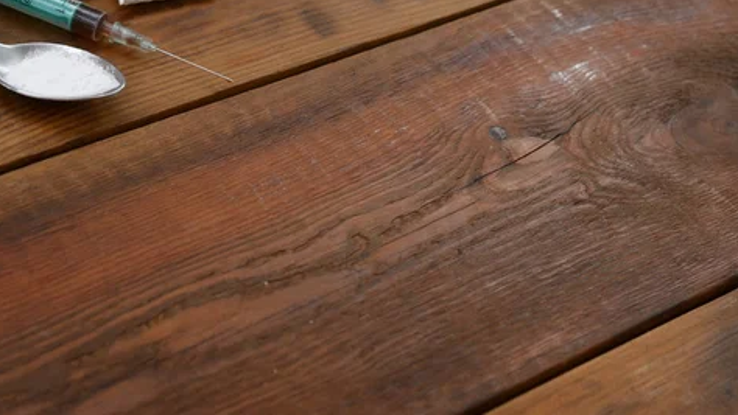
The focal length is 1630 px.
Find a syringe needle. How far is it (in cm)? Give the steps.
Pixel: (195, 64)
Edges: (154, 47), (232, 81)
Size in pixels = √((232 - 154)² + (81 - 47)²) = 85 px
Actual size ≈ 3.1 cm
Distance from the camera = focal length × actual size / size in pixels = 1630 × 3.1 / 85 = 59.4 cm
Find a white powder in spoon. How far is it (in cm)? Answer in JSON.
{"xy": [59, 75], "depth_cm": 56.7}
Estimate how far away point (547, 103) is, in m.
0.595
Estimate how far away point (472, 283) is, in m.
0.536
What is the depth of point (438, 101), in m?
0.590
